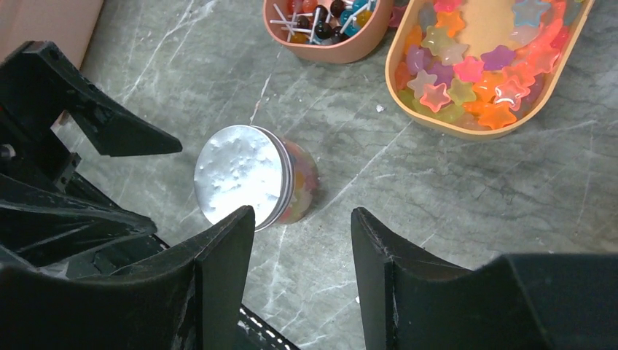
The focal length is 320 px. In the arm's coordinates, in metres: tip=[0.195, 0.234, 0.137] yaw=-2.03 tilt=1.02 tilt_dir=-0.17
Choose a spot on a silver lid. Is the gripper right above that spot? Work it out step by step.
Silver lid: at (239, 175)
Going straight down, the gripper lands at: (374, 207)
Gap right in the picture ≈ -0.083 m
Gap up in the picture ≈ 0.026 m
Picture right, in the arm's axes = (cos(yaw), sin(yaw)) = (cos(-2.03), sin(-2.03)) = (-0.443, -0.896)
Picture up, in the arm's axes = (-sin(yaw), cos(yaw)) = (0.896, -0.443)
Move = gap right × picture right + gap up × picture up = -0.083 × (-0.443, -0.896) + 0.026 × (0.896, -0.443) = (0.060, 0.063) m
New position = tip + move = (0.195, 0.234) + (0.060, 0.063) = (0.255, 0.297) m
Length of the move = √(0.060² + 0.063²) = 0.087 m
Lined up (within 0.02 m)? 0.087 ≥ 0.02, so no
